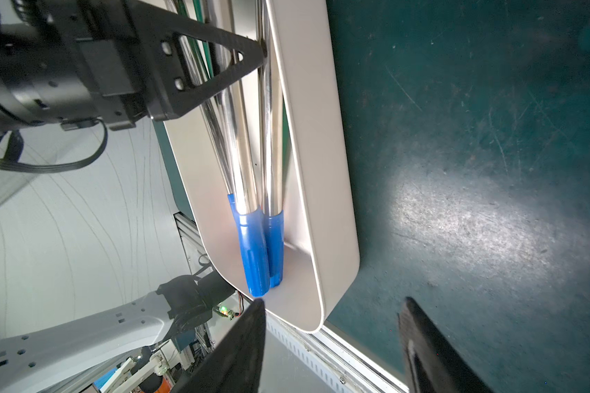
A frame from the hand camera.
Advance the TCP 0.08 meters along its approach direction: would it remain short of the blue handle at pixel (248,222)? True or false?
True.
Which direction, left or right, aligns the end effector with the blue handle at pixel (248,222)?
left
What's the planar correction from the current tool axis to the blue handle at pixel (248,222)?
0.087 meters left, 0.063 meters down.
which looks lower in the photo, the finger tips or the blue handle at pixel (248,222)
The finger tips.
